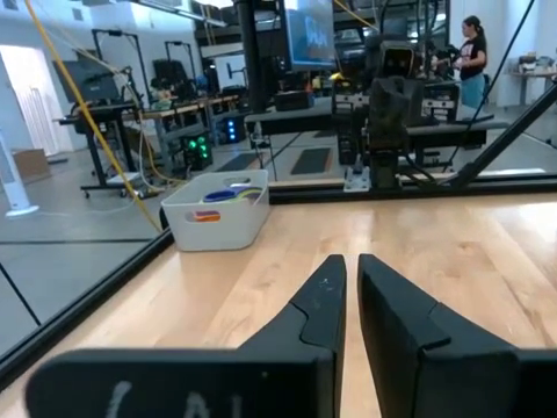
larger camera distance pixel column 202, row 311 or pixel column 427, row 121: pixel column 427, row 121
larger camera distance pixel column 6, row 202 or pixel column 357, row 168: pixel column 6, row 202
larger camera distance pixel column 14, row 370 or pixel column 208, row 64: pixel column 208, row 64
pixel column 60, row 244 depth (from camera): 3287 millimeters
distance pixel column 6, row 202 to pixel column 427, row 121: 5500 millimeters
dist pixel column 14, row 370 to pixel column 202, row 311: 178 millimeters
